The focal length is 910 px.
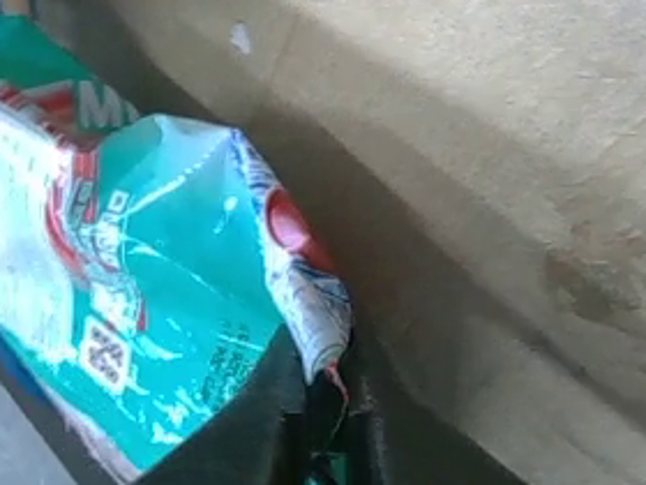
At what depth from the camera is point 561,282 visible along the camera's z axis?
13.7 cm

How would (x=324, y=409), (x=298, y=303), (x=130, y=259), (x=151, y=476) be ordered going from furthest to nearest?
(x=130, y=259), (x=298, y=303), (x=324, y=409), (x=151, y=476)

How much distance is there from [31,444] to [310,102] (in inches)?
10.69

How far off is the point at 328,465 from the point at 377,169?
0.210 ft

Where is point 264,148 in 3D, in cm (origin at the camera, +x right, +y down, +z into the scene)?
(-1.2, -1.9, 18.1)

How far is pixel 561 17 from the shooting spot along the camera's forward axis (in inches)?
4.66

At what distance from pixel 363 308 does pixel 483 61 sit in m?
0.063

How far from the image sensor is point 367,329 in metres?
0.179

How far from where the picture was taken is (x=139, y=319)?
0.162 meters

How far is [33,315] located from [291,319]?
73mm

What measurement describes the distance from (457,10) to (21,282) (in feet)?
0.339

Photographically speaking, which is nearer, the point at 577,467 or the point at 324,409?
the point at 324,409

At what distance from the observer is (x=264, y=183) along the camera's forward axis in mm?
148

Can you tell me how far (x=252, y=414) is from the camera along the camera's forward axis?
10.1 cm

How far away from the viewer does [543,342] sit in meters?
0.145

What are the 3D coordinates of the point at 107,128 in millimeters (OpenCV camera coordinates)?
(-41, -22, 174)

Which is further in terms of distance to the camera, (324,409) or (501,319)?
(501,319)

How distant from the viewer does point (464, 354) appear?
16.1 cm

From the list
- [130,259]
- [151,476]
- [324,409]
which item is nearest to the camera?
[151,476]

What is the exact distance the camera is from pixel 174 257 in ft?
0.498

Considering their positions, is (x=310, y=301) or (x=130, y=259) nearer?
(x=310, y=301)

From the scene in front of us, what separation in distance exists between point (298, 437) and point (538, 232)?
56 millimetres

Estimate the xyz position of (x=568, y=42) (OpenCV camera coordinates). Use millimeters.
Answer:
(32, -26, 119)
